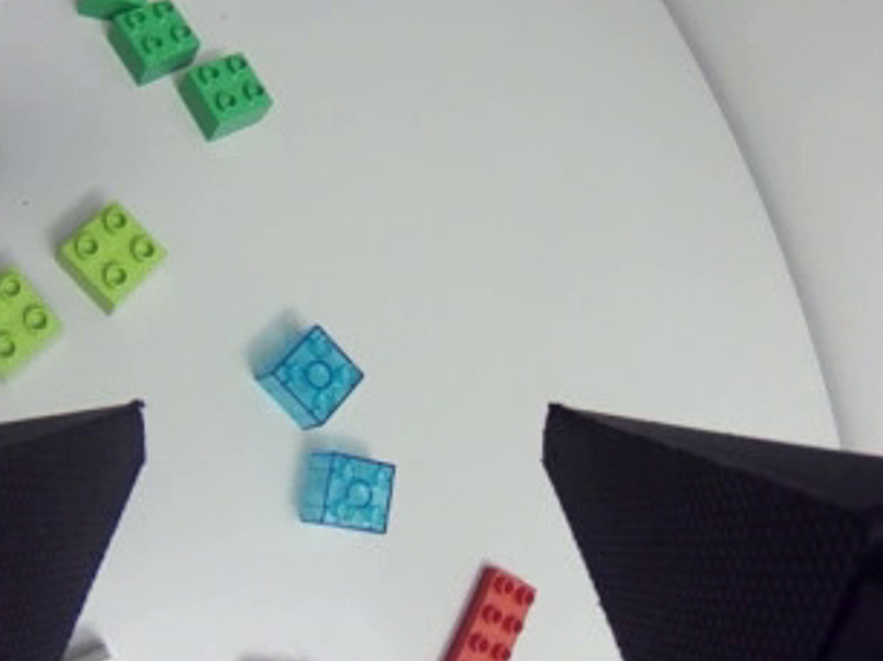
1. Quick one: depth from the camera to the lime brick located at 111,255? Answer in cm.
24.3 centimetres
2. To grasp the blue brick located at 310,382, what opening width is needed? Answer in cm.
3.3 centimetres
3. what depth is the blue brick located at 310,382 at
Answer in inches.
10.5 inches
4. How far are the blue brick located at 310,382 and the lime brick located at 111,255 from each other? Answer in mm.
95 millimetres
